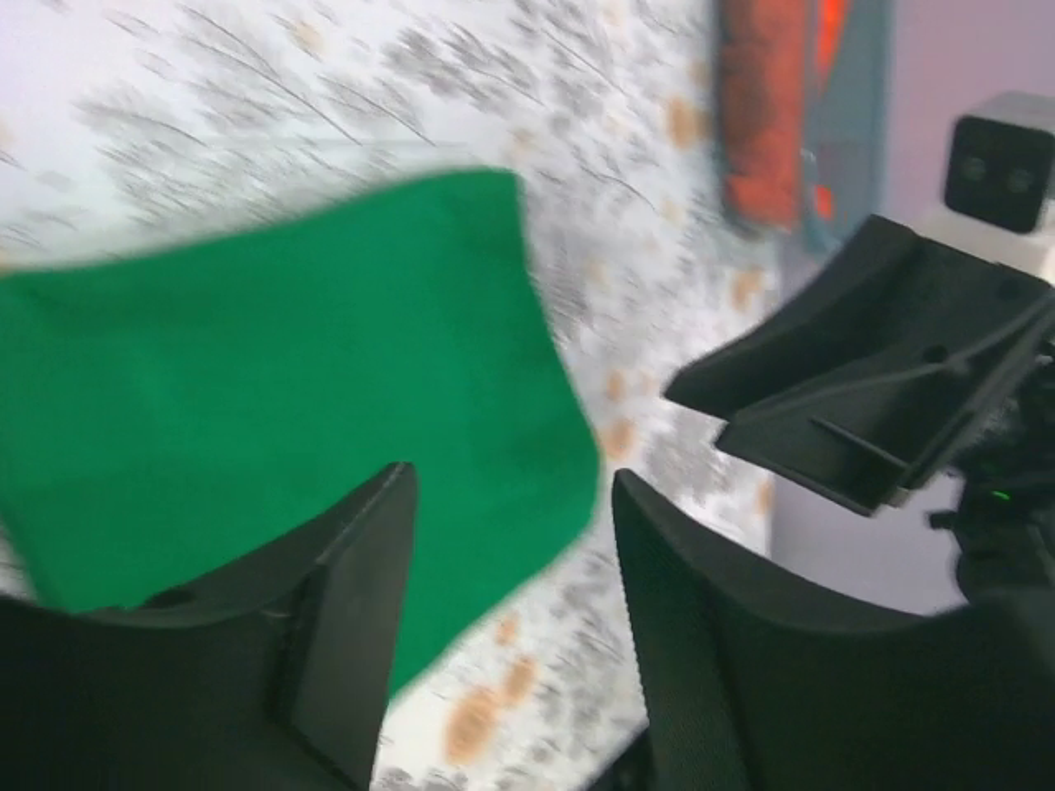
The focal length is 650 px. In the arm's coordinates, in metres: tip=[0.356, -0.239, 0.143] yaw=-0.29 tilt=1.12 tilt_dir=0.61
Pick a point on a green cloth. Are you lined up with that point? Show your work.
Green cloth: at (200, 394)
Going straight down, the gripper lands at: (241, 432)
Offset right in the image ≈ -0.014 m
Offset up in the image ≈ 0.013 m
Image right, in the arm's axes = (cos(yaw), sin(yaw)) = (cos(-0.29), sin(-0.29)) = (0.958, -0.286)
Image up, in the arm's axes = (-sin(yaw), cos(yaw)) = (0.286, 0.958)
Move = offset right × image right + offset up × image up = -0.014 × (0.958, -0.286) + 0.013 × (0.286, 0.958) = (-0.010, 0.016) m
Goal = tip + move = (0.356, -0.239) + (-0.010, 0.016) = (0.346, -0.223) m
Distance to move = √((-0.010)² + 0.016²) = 0.019 m
Lined up (within 0.02 m)? 0.019 < 0.02, so yes
